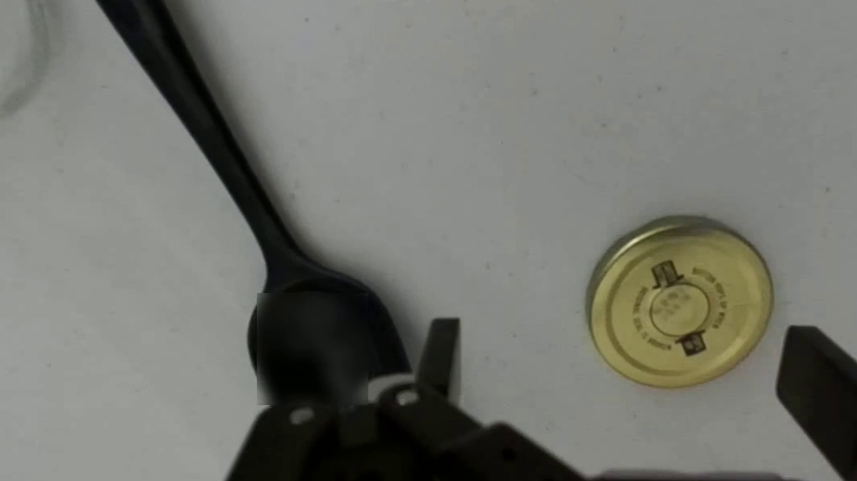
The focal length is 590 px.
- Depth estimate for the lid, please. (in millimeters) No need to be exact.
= 220
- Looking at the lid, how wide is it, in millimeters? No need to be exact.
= 69
